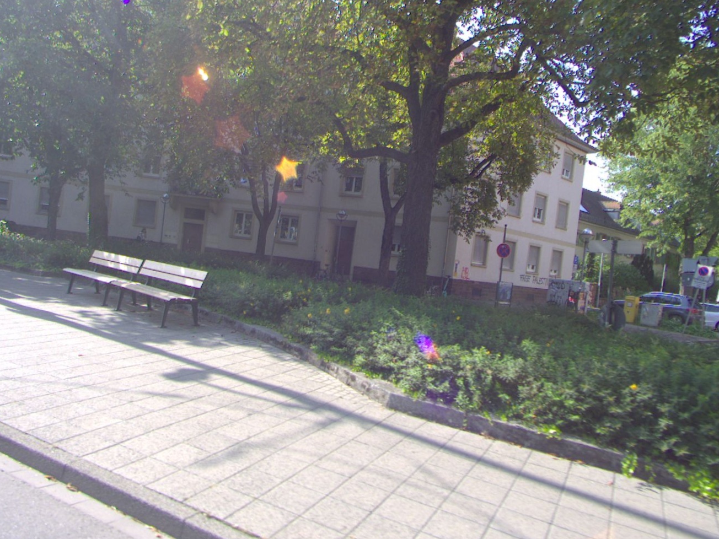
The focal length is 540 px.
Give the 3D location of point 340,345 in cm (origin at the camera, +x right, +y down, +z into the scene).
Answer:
(-24, 90, 662)

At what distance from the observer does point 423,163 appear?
40.4 feet

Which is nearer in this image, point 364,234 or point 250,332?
point 250,332

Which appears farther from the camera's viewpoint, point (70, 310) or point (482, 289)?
point (482, 289)

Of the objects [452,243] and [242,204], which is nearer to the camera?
[452,243]

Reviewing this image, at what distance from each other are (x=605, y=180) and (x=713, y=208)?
23.5 ft

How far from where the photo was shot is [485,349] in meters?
6.07

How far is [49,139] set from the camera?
18.6m

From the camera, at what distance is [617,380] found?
182 inches

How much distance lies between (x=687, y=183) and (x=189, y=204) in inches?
1289

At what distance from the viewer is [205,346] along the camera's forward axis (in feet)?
22.9

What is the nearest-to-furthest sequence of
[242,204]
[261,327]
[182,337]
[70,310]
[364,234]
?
[182,337], [261,327], [70,310], [364,234], [242,204]

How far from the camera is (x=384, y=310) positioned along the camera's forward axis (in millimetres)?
7518

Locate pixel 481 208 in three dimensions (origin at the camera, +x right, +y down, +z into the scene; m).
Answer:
(5.51, -2.65, 25.01)

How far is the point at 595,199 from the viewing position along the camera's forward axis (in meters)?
53.6

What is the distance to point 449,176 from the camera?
74.9 feet

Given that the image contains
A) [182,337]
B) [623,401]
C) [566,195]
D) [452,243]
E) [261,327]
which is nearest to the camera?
[623,401]

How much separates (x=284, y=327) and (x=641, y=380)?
187 inches

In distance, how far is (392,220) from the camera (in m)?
25.9

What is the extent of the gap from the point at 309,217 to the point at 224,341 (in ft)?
81.6

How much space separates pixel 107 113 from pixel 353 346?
47.1ft

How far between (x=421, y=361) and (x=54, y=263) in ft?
35.6

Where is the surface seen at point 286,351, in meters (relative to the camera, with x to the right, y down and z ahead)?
(-0.95, 1.03, 7.04)
